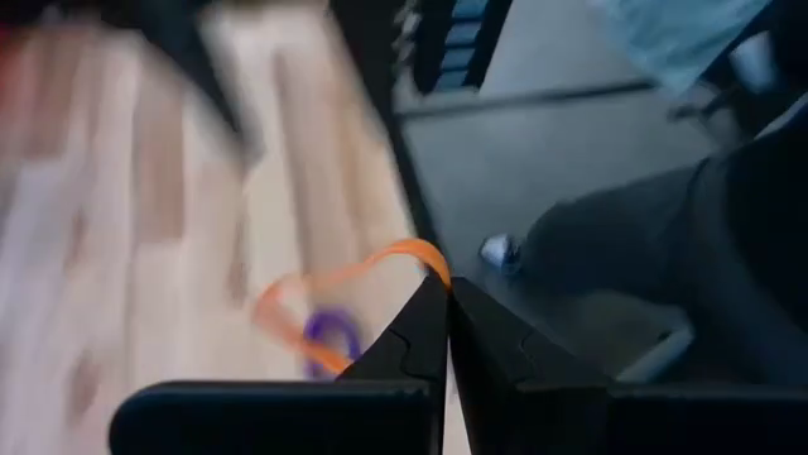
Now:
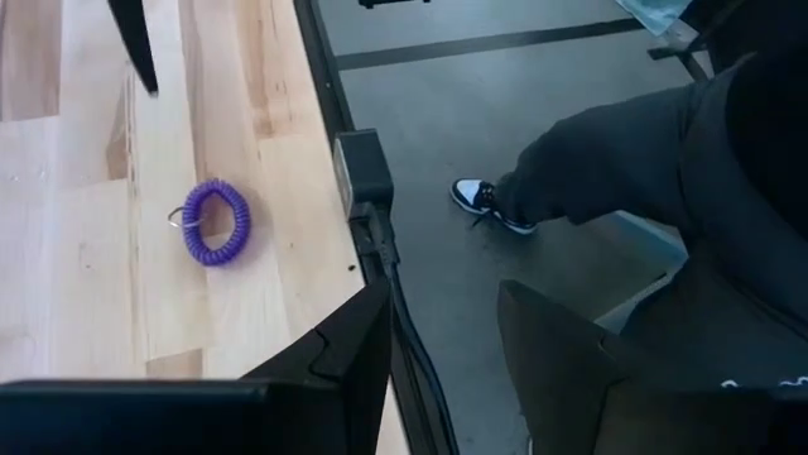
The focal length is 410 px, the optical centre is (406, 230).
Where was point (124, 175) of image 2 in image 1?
[246, 301]
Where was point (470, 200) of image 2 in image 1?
[500, 260]
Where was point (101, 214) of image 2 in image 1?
[228, 340]
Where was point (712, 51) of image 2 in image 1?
[734, 111]
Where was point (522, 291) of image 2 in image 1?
on the gripper
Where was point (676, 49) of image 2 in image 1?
[696, 109]
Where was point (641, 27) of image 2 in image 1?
[663, 86]
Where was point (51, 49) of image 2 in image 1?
[178, 177]
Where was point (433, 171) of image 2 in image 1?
[463, 228]
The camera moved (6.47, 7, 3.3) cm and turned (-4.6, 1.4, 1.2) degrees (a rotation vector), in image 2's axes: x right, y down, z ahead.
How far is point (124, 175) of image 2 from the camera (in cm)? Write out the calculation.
Match in image 1: (246, 301)
Lens distortion: small
Corrected for the turn = (246, 301) rotated by (4.6, -1.4, -1.2) degrees = (237, 271)
Disparity in x = 237 - 124 = 113 px
Pixels from centre = 237 - 406 = -169 px
Depth = (focal length · move right - pixels from centre · move ahead) / disparity = (410 · 6.47 - (-169) · 3.3) / 113 = (2652.7 - (-557.7)) / 113 = 3210.4 / 113 = 28.4 cm
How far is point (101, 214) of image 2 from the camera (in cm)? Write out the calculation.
Match in image 1: (228, 340)
Lens distortion: small
Corrected for the turn = (228, 340) rotated by (4.6, -1.4, -1.2) degrees = (221, 310)
Disparity in x = 221 - 101 = 120 px
Pixels from centre = 221 - 406 = -185 px
Depth = (focal length · move right - pixels from centre · move ahead) / disparity = (410 · 6.47 - (-185) · 3.3) / 120 = (2652.7 - (-610.5)) / 120 = 3263.2 / 120 = 27.2 cm
